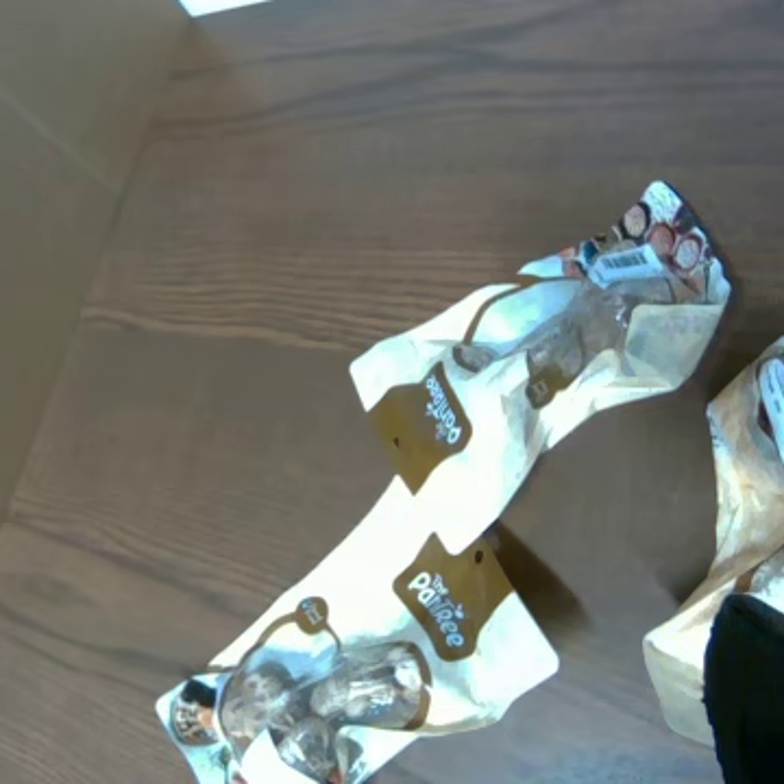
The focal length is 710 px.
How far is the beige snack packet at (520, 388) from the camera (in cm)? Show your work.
True size ≈ 21.0 cm
Endpoints: (393, 462), (724, 270)
Size in the image = √((724 - 393)² + (462 - 270)²) = 383 px
Depth = focal length × true size / size in the image = 710 × 21.0 / 383 = 38.9 cm
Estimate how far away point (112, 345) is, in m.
0.629
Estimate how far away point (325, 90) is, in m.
0.612
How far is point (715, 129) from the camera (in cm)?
43.4
